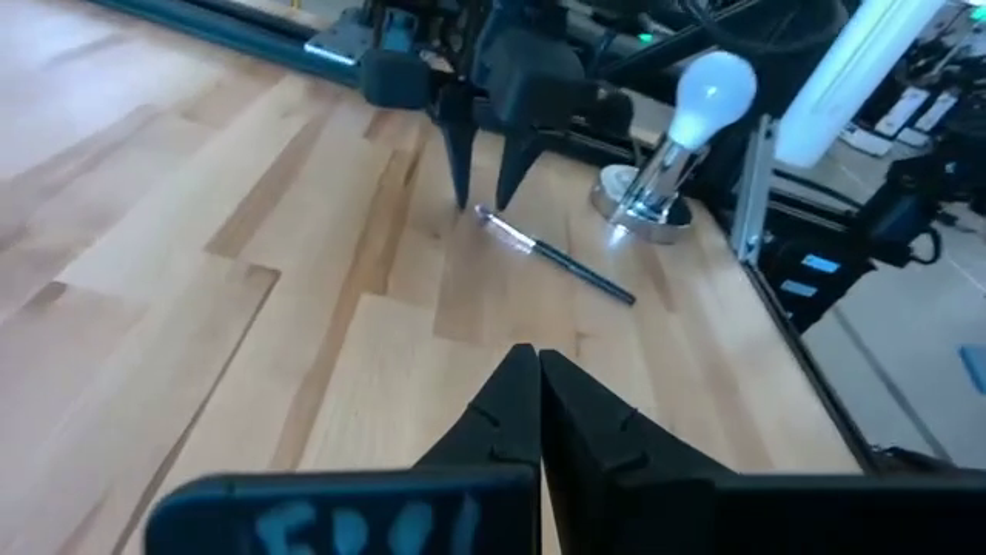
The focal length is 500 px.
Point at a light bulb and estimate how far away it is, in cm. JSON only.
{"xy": [717, 84], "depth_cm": 38.2}
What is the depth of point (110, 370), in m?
0.200
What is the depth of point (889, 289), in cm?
274.1
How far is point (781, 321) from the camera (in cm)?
40.8
